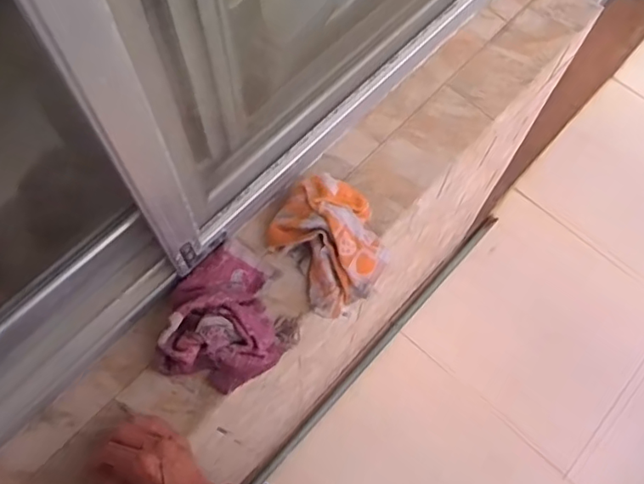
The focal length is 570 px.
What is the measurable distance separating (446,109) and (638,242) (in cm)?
143.6

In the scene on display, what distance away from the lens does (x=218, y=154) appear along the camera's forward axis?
0.618 meters

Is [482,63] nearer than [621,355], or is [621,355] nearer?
[482,63]

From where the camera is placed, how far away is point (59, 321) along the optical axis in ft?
2.014

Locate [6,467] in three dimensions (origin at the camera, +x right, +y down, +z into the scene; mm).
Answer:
(-332, 237, 596)

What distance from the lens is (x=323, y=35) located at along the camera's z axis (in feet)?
2.481

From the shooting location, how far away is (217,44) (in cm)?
49.6

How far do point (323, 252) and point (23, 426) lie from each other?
0.376m

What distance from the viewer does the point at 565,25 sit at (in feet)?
2.919

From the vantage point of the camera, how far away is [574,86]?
2083 millimetres

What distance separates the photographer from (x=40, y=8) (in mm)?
290

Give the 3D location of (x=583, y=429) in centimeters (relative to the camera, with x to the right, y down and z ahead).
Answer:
(75.2, 54.1, 161.7)

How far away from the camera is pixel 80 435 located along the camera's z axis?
0.615 metres

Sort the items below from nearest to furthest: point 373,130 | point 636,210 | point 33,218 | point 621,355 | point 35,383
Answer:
point 35,383 → point 33,218 → point 373,130 → point 621,355 → point 636,210

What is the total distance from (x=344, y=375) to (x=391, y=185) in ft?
2.814

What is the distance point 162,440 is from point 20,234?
1.083ft

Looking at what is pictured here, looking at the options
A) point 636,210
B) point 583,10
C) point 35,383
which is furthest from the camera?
point 636,210

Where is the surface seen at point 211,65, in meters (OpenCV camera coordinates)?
(-0.098, -0.157, 0.508)

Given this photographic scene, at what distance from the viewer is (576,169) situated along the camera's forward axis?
2.165m

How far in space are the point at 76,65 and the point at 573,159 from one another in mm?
2175

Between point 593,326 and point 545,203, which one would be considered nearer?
point 593,326

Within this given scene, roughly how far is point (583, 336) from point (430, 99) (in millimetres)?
1300

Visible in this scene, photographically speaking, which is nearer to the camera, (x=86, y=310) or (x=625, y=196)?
(x=86, y=310)
